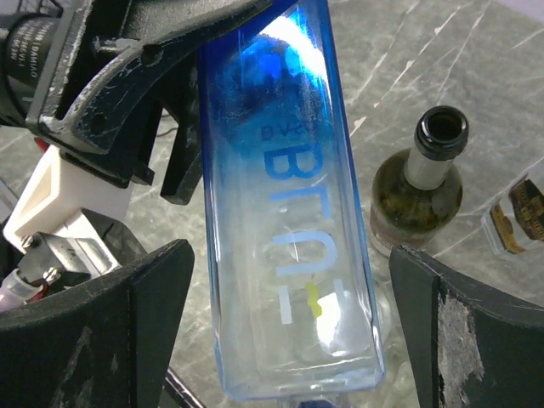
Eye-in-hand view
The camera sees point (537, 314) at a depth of 0.068 m.
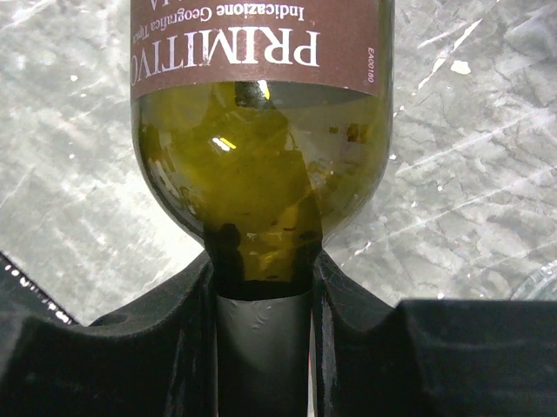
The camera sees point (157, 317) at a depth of 0.076 m.
